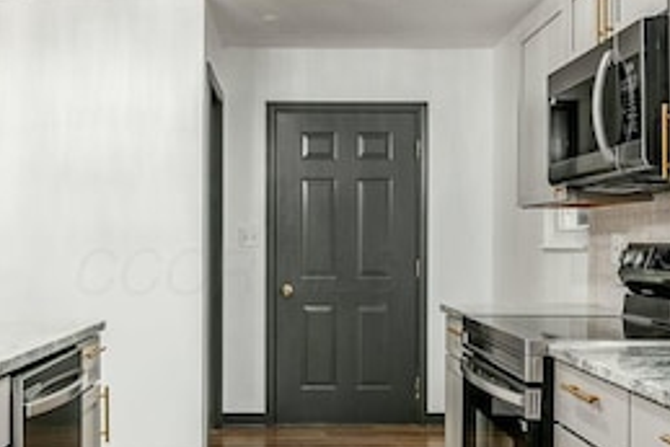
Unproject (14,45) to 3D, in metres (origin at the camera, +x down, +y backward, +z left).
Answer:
(-0.92, -4.34, 1.66)

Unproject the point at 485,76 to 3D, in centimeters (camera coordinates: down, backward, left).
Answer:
(-95, -583, -96)

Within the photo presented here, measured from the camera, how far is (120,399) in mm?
4333

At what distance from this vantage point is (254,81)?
567 centimetres

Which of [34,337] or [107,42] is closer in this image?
[34,337]

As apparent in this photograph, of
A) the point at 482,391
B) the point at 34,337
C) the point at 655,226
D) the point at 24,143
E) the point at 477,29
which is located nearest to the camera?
the point at 34,337

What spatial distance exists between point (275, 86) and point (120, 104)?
1.51 m

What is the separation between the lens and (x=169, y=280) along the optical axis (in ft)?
14.4

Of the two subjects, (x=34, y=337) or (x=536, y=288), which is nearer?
(x=34, y=337)

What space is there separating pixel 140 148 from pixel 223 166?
1.23 m

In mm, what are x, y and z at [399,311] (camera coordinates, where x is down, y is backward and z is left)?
(586, -5725, -410)

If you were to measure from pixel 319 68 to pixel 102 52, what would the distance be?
173 cm

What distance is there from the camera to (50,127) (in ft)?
14.3

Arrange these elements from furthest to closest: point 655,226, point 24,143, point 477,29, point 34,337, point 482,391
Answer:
point 477,29 > point 24,143 > point 655,226 > point 482,391 > point 34,337

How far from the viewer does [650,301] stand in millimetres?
3117

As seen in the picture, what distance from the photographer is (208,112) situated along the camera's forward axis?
468 centimetres

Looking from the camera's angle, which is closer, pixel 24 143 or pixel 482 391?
pixel 482 391

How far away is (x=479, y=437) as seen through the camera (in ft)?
9.27

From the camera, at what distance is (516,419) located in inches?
96.4

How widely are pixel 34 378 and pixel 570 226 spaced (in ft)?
9.98

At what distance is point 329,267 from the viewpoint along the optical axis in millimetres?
5673

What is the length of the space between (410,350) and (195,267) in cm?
188

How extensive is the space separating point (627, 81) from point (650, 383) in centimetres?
123
